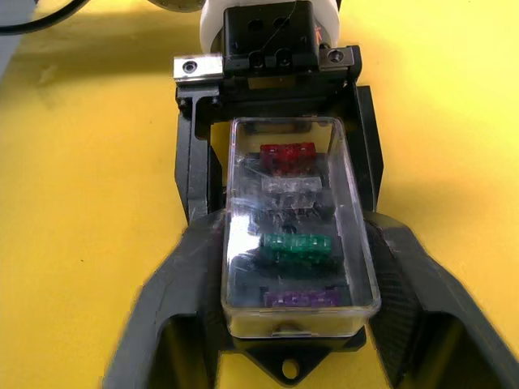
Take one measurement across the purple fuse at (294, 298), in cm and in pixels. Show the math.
Real span ≈ 1.8 cm
Endpoints: (264, 300), (339, 297)
Apparent span = sqrt((339 - 264)^2 + (300 - 297)^2) = 75 px
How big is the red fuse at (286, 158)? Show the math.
Real span ≈ 1.8 cm
Endpoints: (261, 160), (315, 157)
Apparent span = sqrt((315 - 261)^2 + (160 - 157)^2) = 54 px
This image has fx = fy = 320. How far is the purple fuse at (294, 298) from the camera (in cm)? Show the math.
Distance = focal length * real span / apparent span = 320 * 1.8 / 75 = 7.7 cm
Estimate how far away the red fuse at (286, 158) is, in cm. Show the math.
Distance = focal length * real span / apparent span = 320 * 1.8 / 54 = 10.7 cm
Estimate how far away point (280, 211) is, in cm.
9.1
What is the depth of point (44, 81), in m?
0.188
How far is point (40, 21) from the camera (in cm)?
19.7
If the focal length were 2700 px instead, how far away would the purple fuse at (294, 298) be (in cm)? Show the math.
Distance = focal length * real span / apparent span = 2700 * 1.8 / 75 = 64.8 cm
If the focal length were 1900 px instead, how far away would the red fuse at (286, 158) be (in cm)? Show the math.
Distance = focal length * real span / apparent span = 1900 * 1.8 / 54 = 63.3 cm
